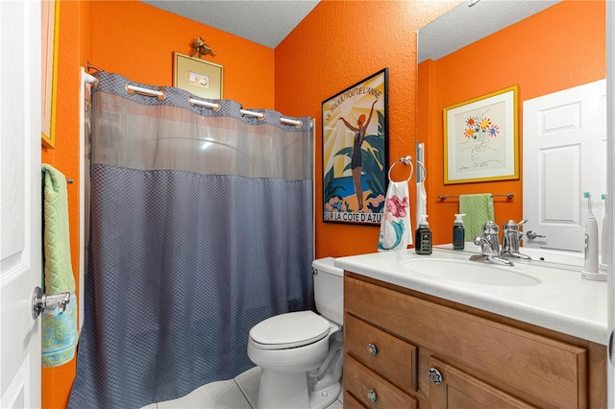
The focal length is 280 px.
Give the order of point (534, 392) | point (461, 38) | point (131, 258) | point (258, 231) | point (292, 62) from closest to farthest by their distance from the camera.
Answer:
point (534, 392) < point (461, 38) < point (131, 258) < point (258, 231) < point (292, 62)

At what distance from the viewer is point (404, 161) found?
1455mm

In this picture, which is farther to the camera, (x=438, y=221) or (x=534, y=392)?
(x=438, y=221)

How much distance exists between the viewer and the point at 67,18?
118 cm

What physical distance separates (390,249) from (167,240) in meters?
1.20

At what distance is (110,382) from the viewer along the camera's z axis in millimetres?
1403

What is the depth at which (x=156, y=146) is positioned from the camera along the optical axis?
1.56 meters

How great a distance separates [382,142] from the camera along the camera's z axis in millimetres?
1559

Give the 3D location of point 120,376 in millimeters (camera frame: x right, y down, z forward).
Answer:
(-948, 875, 1435)

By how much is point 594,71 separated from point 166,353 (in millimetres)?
2181

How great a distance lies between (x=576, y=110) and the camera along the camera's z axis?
90cm

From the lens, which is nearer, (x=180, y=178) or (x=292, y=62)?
(x=180, y=178)

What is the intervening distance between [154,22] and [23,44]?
2.01 meters

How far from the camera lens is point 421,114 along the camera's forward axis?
1.37m

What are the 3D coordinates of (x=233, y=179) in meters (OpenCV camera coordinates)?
(-0.46, -0.16, 1.76)

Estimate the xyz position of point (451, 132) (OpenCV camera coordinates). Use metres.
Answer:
(0.64, -0.33, 1.27)

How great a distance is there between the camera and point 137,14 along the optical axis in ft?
6.63

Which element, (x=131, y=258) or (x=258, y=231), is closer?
(x=131, y=258)

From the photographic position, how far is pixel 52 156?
108 centimetres

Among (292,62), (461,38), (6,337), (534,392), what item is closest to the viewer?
(6,337)

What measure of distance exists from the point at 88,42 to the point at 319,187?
165 centimetres

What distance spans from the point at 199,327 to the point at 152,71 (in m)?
1.82

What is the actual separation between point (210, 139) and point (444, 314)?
153cm
